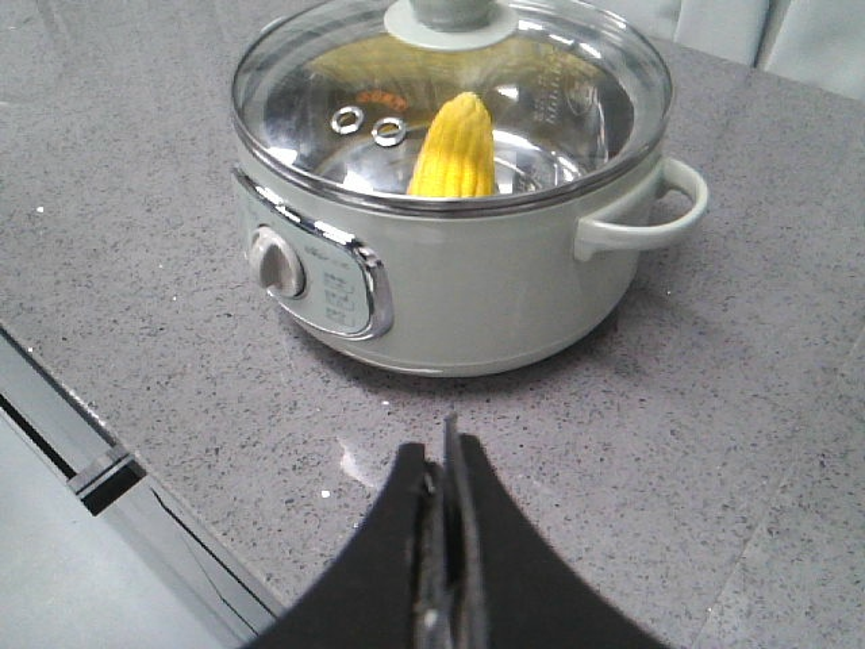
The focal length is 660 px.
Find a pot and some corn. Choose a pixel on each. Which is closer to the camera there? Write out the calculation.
Pot: pixel (439, 287), depth ≈ 31.6 cm
Corn: pixel (454, 168), depth ≈ 38.2 cm
Compare the depths: 31.6 < 38.2
Answer: pot
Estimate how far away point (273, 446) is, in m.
0.36
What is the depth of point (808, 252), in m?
0.47
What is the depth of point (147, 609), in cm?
102.1
